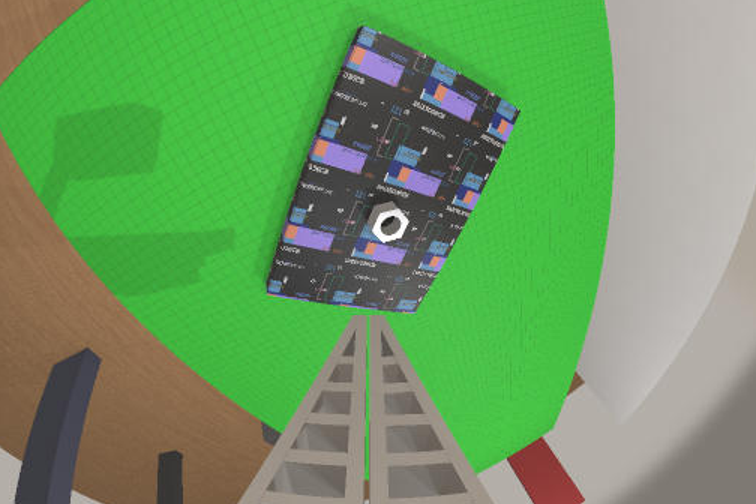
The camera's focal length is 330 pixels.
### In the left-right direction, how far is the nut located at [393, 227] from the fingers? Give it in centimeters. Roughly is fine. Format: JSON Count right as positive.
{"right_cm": 2}

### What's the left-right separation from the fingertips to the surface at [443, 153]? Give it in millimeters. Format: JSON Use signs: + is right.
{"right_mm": 57}

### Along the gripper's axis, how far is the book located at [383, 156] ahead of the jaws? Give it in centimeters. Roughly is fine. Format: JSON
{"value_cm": 15}

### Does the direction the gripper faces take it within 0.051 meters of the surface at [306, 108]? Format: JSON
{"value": false}

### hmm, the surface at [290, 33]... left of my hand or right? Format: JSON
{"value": "left"}

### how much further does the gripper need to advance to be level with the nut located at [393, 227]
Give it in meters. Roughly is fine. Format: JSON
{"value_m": 0.15}

